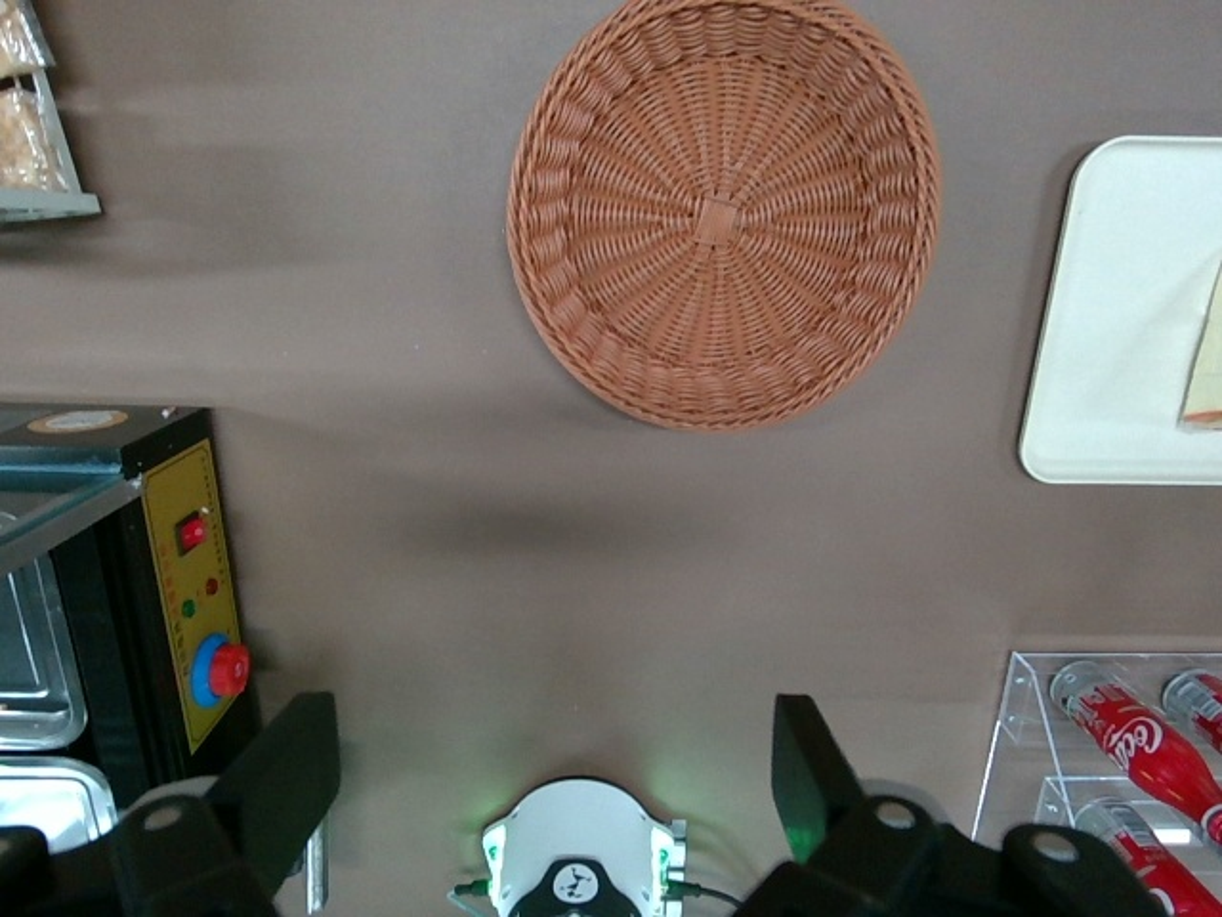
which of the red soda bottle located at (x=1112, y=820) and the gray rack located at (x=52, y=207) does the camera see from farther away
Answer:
the red soda bottle
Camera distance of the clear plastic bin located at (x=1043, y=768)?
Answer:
717 mm
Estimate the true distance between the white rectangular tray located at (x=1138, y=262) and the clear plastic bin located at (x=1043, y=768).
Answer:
476 mm
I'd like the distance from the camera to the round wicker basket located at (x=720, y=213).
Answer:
540 mm
